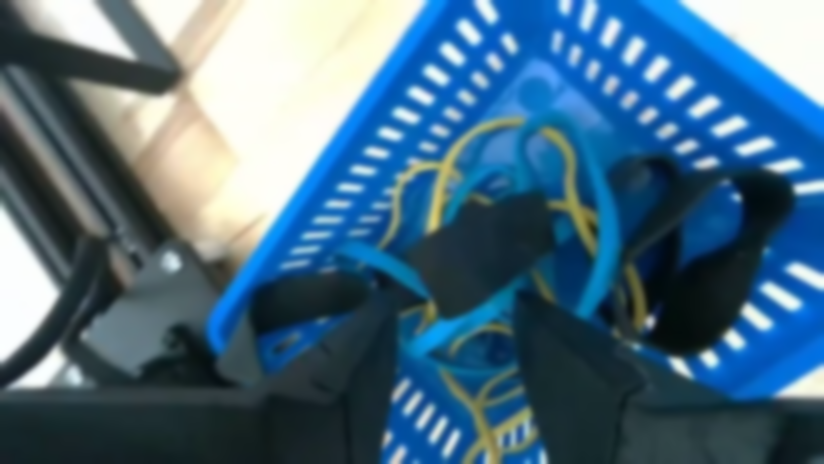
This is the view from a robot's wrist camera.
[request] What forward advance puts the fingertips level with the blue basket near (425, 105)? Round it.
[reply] 0.03 meters
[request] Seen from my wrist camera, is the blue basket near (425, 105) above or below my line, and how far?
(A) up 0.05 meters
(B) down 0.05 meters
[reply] A
